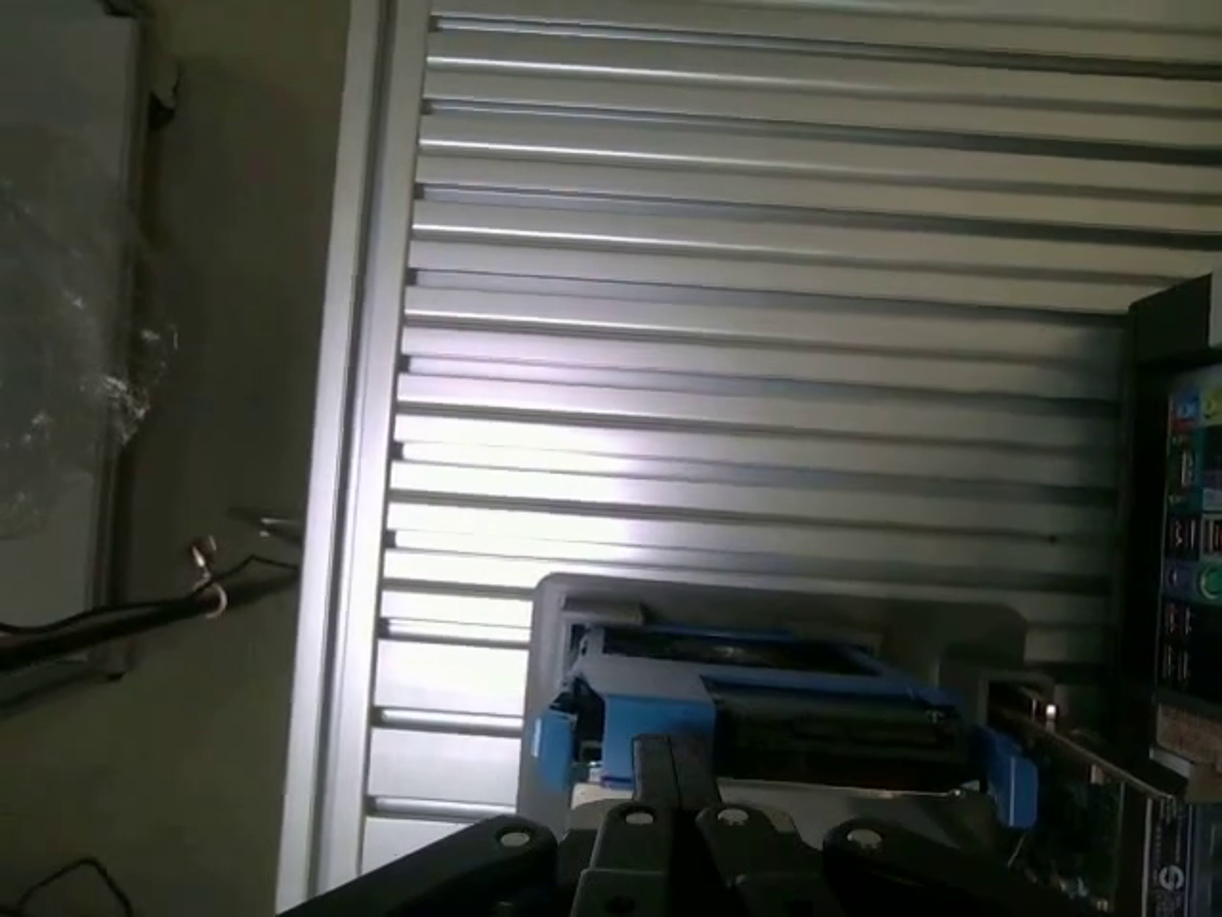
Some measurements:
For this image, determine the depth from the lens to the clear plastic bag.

41.1 in

